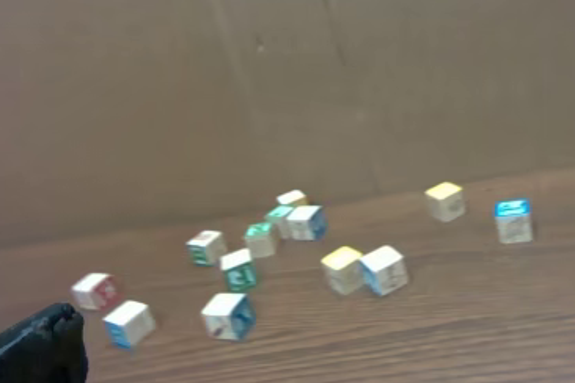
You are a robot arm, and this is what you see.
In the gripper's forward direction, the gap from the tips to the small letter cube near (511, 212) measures 33.8 cm.
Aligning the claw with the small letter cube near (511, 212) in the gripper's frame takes 14.7 cm to the right and 18.5 cm down.
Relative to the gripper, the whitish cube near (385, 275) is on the right.
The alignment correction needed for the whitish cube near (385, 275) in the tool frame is 2.8 cm to the right and 22.5 cm down.
